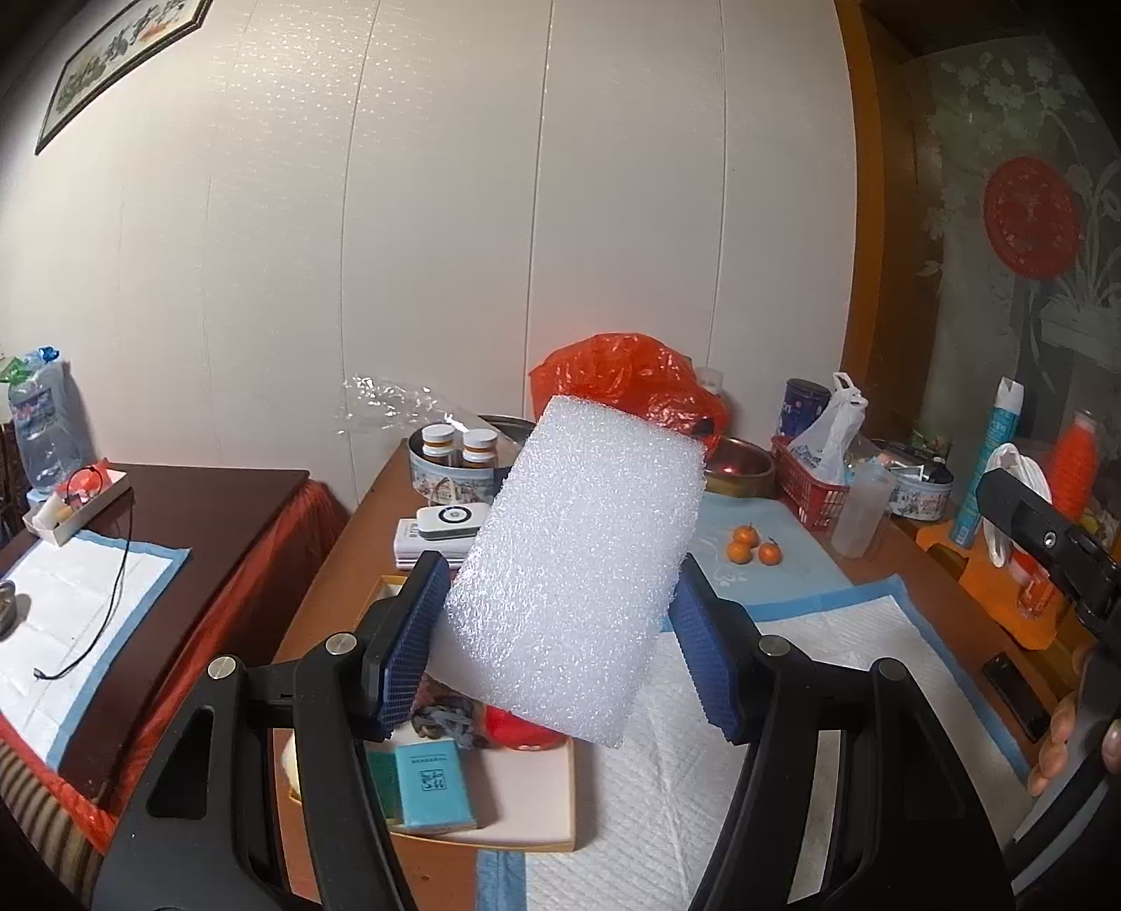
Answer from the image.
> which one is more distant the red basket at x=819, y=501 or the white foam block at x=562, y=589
red basket
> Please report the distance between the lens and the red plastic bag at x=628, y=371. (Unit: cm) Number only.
65.0
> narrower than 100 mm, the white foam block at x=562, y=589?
yes
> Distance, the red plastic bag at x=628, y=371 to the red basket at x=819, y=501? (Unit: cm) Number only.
38.4
